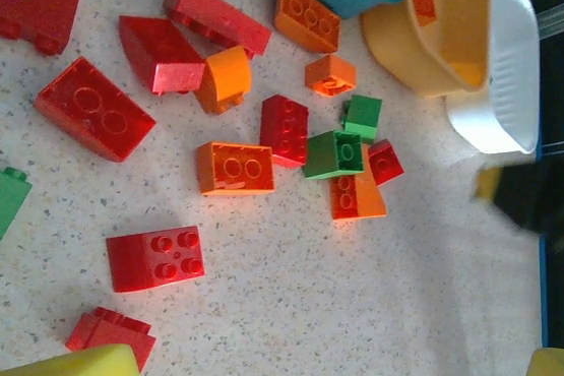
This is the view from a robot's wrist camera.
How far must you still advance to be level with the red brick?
0.121 metres.
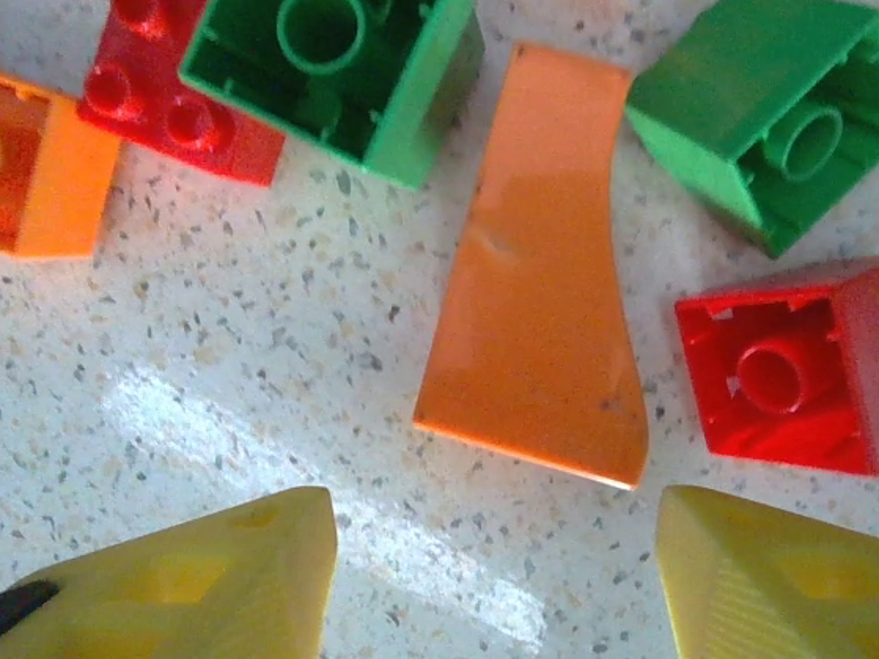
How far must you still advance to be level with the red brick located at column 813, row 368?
0.019 metres.
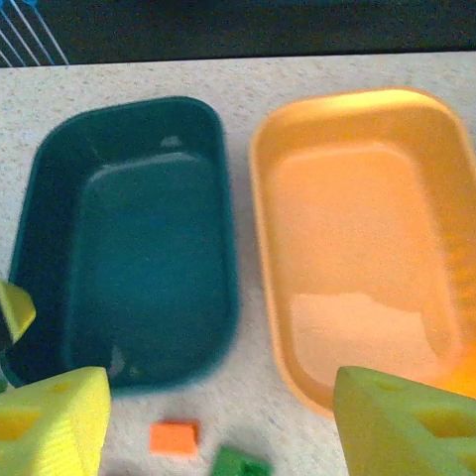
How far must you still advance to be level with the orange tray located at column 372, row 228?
0.238 metres.
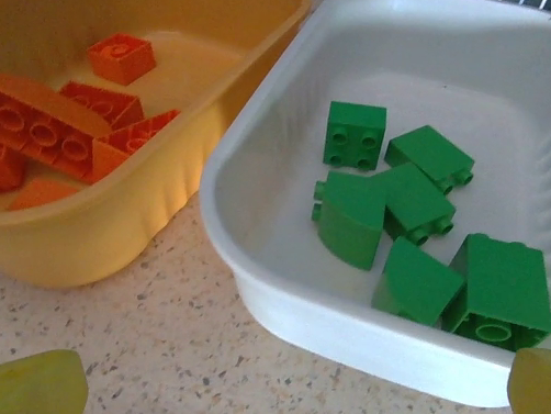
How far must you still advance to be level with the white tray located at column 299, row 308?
0.037 metres.
